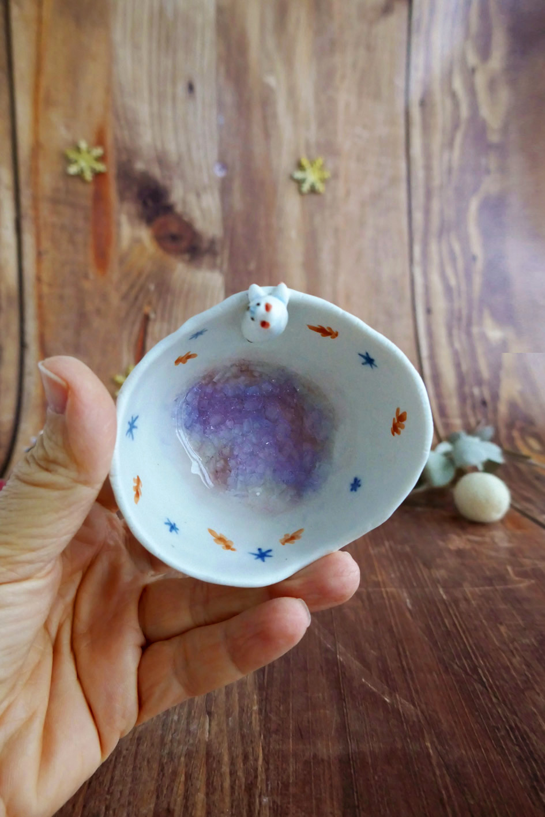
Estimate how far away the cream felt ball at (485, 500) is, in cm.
37.5
